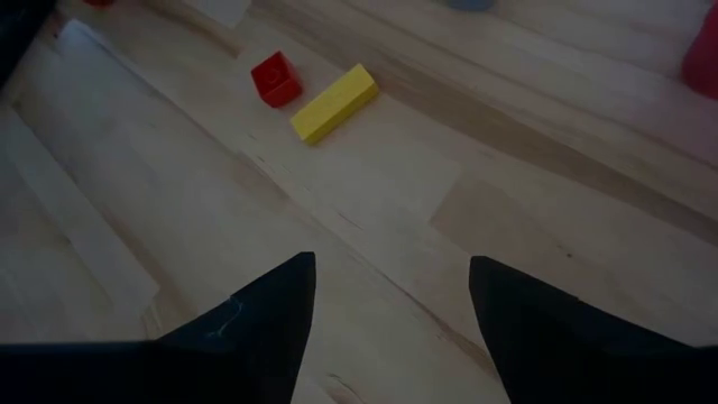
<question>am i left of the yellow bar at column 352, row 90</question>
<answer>nope</answer>
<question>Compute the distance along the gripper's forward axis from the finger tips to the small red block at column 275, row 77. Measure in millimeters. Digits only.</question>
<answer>224</answer>
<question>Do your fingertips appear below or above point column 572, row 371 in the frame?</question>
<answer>above</answer>
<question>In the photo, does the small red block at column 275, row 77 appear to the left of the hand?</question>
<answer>yep</answer>
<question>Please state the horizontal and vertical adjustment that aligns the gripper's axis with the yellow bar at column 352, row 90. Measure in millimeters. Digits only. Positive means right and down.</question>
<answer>-19, -39</answer>
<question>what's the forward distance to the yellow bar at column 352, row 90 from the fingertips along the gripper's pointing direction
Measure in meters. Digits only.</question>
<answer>0.197</answer>
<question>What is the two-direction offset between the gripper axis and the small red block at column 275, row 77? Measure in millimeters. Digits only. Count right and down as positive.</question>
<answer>-84, -48</answer>
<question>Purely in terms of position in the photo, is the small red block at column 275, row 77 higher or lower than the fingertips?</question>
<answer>higher</answer>
